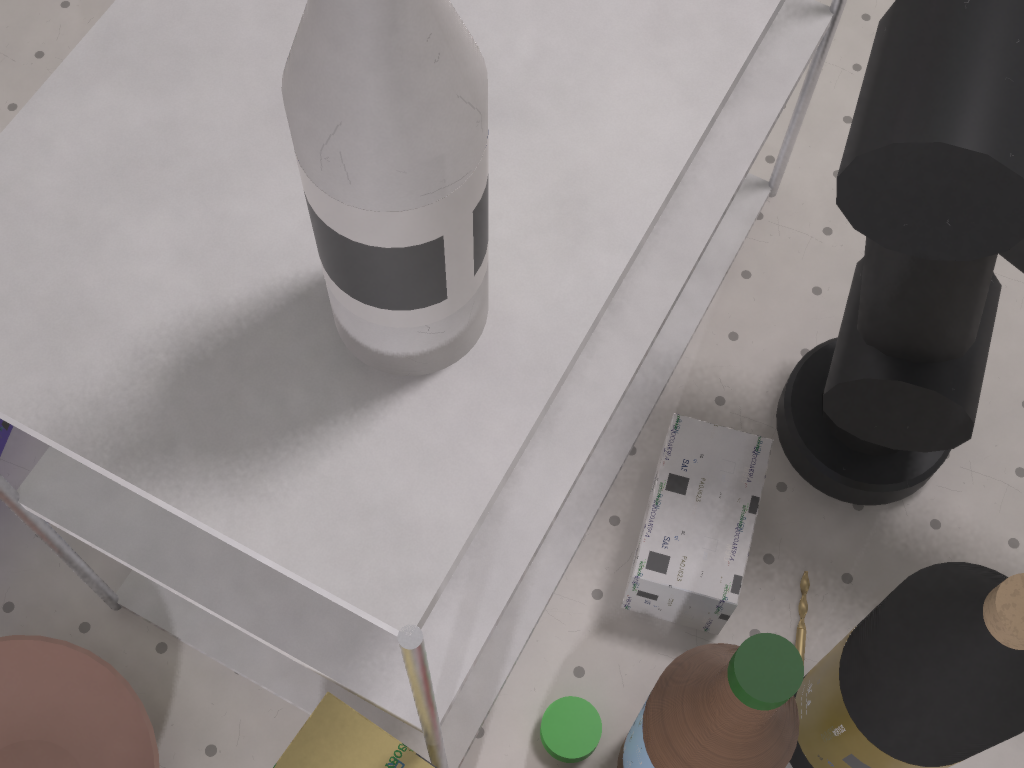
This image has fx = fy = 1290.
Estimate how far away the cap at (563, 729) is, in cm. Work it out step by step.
Actual size ≈ 3.9 cm
Edges: (540, 729), (601, 729)
Size in pixels = 601 - 540 = 61 px
Depth = focal length × actual size / size in pixels = 1290 × 3.9 / 61 = 82.5 cm
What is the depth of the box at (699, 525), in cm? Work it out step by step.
Actual size ≈ 13.3 cm
Edges: (675, 622), (725, 427)
Size in pixels = √((725 - 675)² + (622 - 427)²) = 201 px
Depth = focal length × actual size / size in pixels = 1290 × 13.3 / 201 = 85.4 cm
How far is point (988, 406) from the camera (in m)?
0.936
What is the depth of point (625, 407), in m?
0.918
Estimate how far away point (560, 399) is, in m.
0.703
